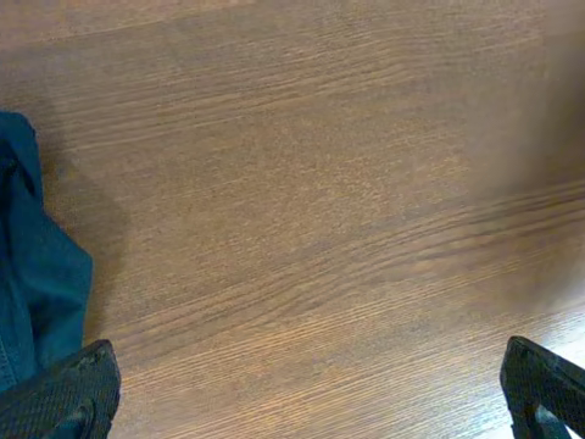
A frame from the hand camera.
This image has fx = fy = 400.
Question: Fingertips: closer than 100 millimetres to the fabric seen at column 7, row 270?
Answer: No

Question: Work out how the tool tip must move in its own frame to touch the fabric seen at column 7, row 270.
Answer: 199 millimetres left, 70 millimetres down and 144 millimetres forward

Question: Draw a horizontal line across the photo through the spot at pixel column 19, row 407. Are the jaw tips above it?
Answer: Yes

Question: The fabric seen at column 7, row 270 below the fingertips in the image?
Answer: No

